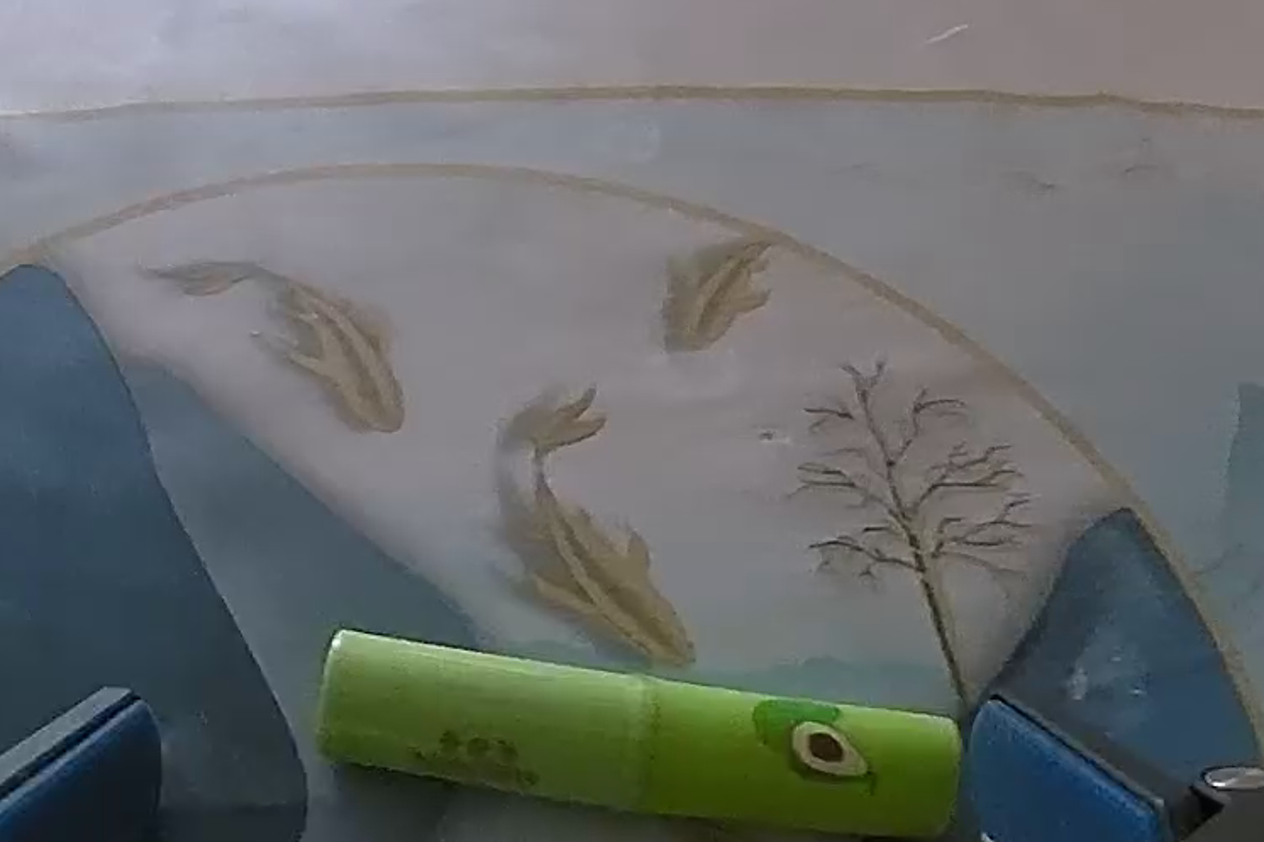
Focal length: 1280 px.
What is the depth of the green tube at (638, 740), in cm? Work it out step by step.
True size ≈ 1.7 cm
Endpoints: (628, 811), (648, 677)
Size in pixels = √((648 - 628)² + (811 - 677)²) = 135 px
Distance from the camera = focal length · true size / size in pixels = 1280 · 1.7 / 135 = 16.1 cm
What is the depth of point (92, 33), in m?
0.252
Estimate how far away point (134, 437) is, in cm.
18.7
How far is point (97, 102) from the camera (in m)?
0.236
